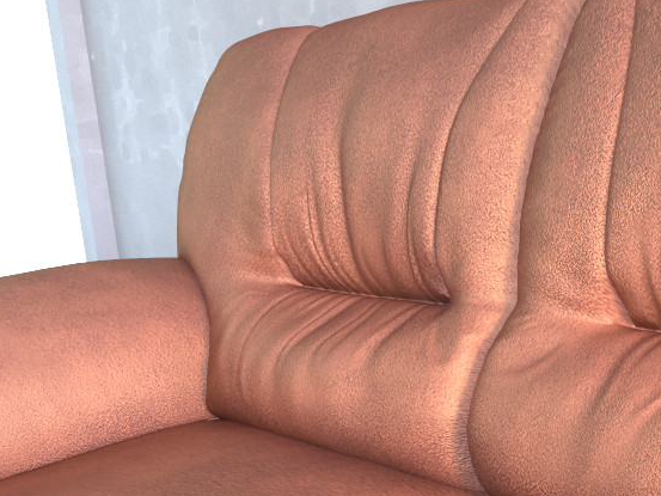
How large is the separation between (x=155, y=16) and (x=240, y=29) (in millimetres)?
479

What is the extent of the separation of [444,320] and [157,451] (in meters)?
0.41

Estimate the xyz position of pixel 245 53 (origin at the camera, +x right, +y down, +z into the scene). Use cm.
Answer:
(-13, -29, 159)

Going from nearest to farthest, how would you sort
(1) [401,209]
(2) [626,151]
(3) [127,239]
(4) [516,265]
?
(2) [626,151], (4) [516,265], (1) [401,209], (3) [127,239]

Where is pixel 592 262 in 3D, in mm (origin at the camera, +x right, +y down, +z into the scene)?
(247, 14, 1006)

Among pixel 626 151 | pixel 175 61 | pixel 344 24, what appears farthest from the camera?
pixel 175 61

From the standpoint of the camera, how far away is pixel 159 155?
3.67 m

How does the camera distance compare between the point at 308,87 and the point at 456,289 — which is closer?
the point at 456,289

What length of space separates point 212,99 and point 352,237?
409mm

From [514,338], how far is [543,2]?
1.24 ft

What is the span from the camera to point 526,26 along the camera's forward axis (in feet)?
3.82

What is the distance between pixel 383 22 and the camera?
1.39m

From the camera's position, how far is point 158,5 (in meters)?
3.50

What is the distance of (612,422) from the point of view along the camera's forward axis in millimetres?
903

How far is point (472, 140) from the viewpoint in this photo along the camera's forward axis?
45.2 inches

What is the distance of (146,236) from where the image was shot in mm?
3844

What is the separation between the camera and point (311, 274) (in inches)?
55.6

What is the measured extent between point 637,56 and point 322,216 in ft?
1.52

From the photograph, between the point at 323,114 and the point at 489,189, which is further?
the point at 323,114

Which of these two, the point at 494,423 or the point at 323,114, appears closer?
the point at 494,423

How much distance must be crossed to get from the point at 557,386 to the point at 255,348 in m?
0.47

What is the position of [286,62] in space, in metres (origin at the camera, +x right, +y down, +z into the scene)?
(-0.06, -0.26, 1.50)

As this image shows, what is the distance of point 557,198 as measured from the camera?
104cm
